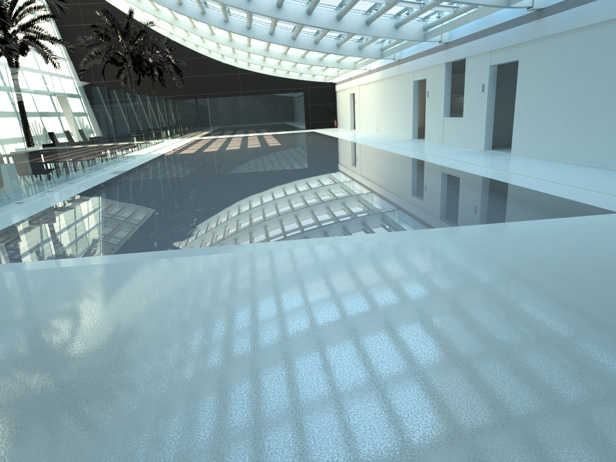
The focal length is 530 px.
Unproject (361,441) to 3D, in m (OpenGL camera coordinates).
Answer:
(0.24, -0.95, -2.28)

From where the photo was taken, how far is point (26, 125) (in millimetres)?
12694

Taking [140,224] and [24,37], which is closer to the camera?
[140,224]

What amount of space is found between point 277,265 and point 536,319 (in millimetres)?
2559

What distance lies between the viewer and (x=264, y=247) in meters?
6.21

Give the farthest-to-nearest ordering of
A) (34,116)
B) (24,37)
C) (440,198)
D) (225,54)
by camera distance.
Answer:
1. (225,54)
2. (24,37)
3. (34,116)
4. (440,198)

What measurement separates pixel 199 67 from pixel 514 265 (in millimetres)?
40287

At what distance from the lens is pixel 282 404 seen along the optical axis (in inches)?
104

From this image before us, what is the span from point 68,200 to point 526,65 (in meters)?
11.1

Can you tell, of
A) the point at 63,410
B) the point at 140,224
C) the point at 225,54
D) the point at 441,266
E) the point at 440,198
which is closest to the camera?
the point at 63,410

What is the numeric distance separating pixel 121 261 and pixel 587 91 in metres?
9.93

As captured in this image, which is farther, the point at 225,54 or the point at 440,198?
the point at 225,54

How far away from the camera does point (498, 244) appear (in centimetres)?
557

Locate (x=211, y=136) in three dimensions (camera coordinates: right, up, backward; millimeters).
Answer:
(-7213, 6924, -41693)

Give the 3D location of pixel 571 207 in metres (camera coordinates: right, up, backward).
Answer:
(3.63, 0.30, -7.46)

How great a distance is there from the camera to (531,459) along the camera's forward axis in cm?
209

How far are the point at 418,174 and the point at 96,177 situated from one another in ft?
30.6

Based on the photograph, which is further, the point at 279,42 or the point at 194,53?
the point at 194,53

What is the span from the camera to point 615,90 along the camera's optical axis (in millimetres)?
10502

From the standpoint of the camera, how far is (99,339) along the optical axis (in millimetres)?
3677

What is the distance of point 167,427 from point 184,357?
2.66ft

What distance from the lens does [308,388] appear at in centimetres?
279

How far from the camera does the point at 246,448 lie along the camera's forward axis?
2278mm
